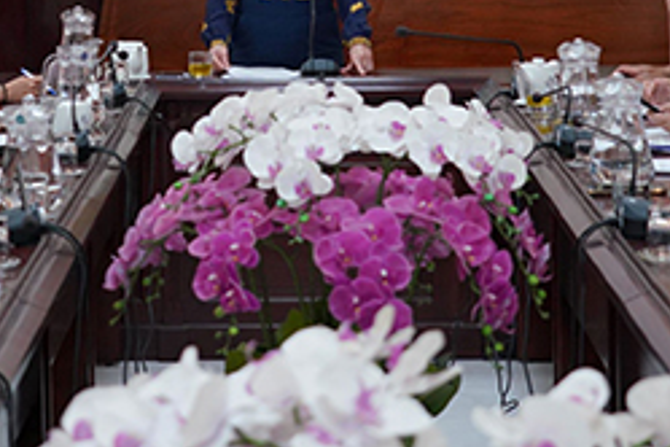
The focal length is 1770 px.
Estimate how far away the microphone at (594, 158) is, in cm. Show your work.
Opposite edges: (535, 148), (647, 178)
Physical size across the line of sight ≈ 25.6 cm
Size in pixels = sqrt((647 - 535)^2 + (178 - 148)^2) = 116 px
Depth = focal length * physical size / size in pixels = 1770 * 25.6 / 116 = 390.6 cm
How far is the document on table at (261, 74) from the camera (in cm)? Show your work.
Opposite edges: (224, 74), (300, 77)
Physical size across the line of sight ≈ 21.8 cm
Size in pixels = sqrt((300 - 224)^2 + (77 - 74)^2) = 76 px
Depth = focal length * physical size / size in pixels = 1770 * 21.8 / 76 = 507.7 cm
